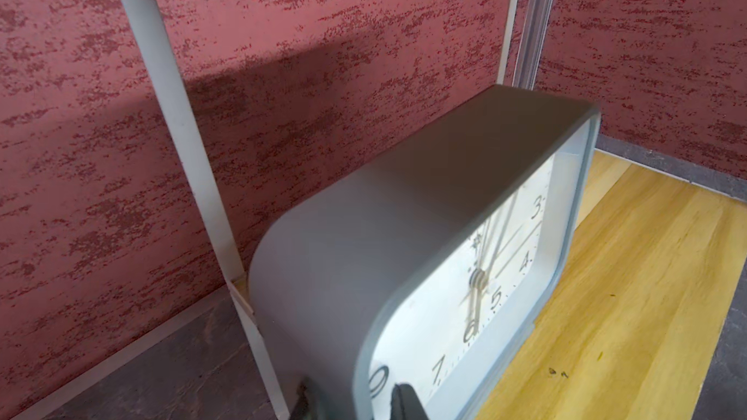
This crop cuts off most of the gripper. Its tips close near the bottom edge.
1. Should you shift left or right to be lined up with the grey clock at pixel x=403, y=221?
Right
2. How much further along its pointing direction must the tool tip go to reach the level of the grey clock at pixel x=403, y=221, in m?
Approximately 0.019 meters
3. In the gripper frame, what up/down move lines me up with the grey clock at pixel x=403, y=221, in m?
Up by 0.040 meters
